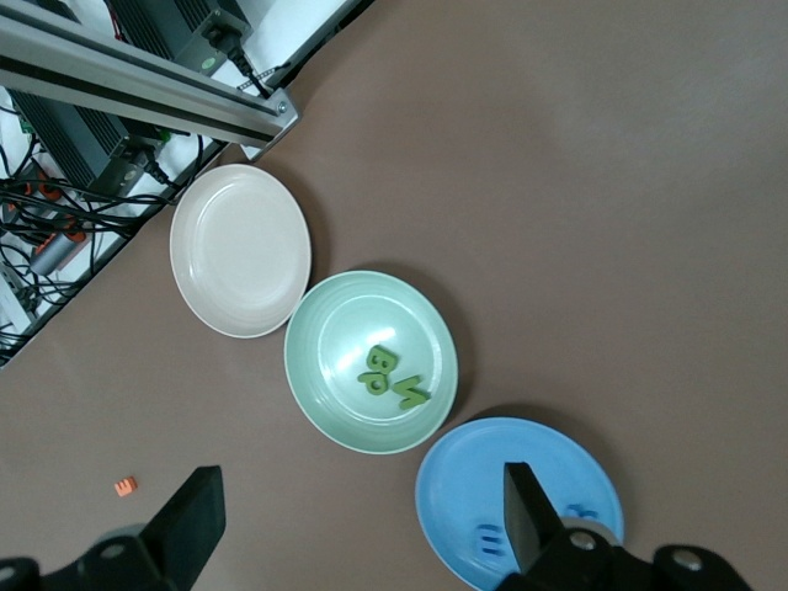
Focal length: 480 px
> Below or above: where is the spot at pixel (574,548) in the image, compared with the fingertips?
below
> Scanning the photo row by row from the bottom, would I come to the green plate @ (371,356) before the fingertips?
no
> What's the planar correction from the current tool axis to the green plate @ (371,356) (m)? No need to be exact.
0.01m left, 0.04m down
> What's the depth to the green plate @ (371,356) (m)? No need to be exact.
0.51m
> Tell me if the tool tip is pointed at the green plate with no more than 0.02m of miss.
no
